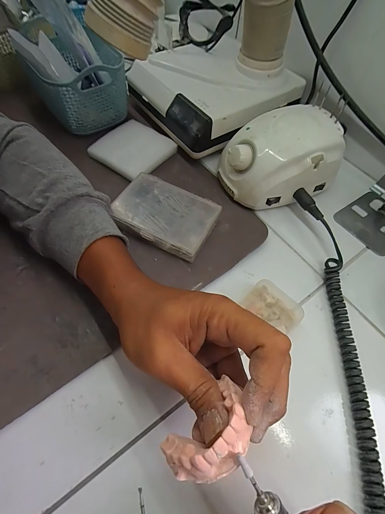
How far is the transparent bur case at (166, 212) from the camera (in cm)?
31.0
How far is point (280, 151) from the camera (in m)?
0.287
